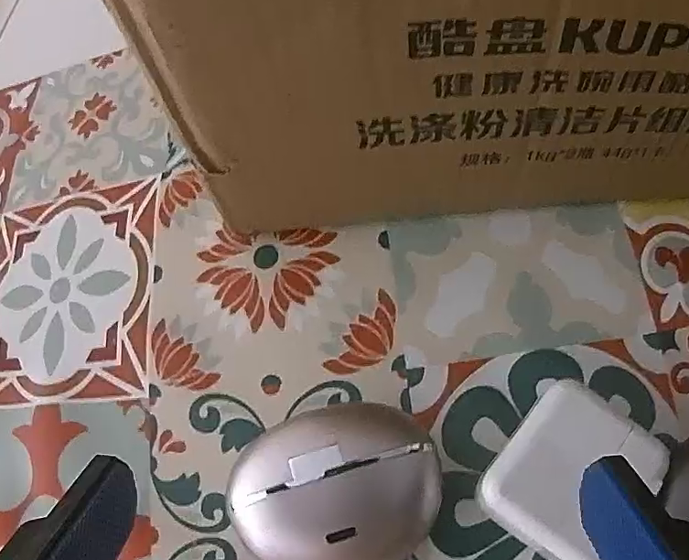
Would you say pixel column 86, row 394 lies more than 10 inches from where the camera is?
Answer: Nope.
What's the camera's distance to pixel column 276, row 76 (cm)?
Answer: It's about 13.4 centimeters away.
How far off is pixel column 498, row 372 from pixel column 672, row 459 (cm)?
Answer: Approximately 6.5 centimeters.
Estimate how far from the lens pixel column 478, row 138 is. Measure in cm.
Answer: 16.0 centimeters from the camera.
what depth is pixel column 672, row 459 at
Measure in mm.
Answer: About 143 millimeters from the camera.
